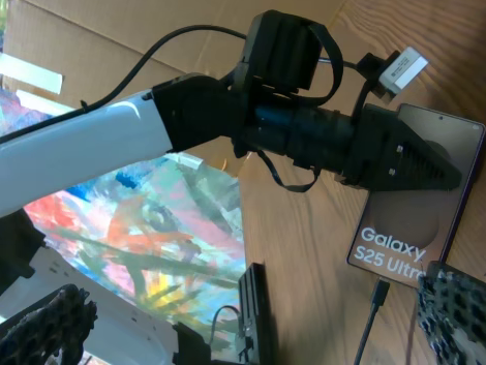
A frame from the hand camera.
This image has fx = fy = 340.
hmm, the phone... left of my hand or right?
Right
Report the distance the phone lies ahead of the fingertips along the gripper's heading. Roughly is fine.
Approximately 191 millimeters
